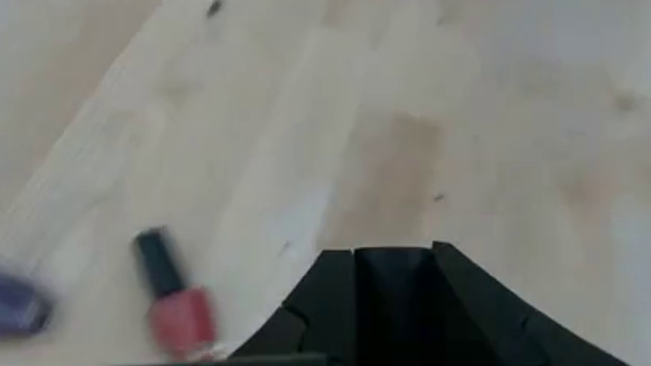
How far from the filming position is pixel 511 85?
0.32 m

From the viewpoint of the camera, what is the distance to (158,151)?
268mm

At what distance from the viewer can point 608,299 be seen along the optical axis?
25.4 centimetres

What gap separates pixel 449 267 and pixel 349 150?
194mm

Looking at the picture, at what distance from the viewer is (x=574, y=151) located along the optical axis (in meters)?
0.30

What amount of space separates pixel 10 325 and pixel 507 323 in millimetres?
201

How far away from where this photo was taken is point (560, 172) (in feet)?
0.96

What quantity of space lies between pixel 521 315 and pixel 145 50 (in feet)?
0.92

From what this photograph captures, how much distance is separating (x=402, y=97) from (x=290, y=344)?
0.26m

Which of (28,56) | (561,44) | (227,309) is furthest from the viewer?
(561,44)

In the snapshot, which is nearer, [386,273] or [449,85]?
[386,273]

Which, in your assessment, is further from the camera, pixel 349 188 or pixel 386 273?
pixel 349 188

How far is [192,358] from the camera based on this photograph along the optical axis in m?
0.21

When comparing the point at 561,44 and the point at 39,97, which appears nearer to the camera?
the point at 39,97

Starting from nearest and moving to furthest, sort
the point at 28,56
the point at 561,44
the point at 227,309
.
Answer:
the point at 227,309 → the point at 28,56 → the point at 561,44

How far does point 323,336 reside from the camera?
6.7 cm

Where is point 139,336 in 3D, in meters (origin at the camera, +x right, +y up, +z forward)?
(-0.077, -0.064, 0.220)

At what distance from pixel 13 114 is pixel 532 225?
274mm

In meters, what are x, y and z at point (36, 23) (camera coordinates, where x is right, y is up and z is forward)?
(-0.166, 0.092, 0.302)

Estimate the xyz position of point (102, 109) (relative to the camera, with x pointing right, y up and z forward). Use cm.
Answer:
(-11.7, 3.8, 27.7)

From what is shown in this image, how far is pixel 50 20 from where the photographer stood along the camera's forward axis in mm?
305

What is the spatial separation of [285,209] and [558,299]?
0.14 meters

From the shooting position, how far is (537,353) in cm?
6.2
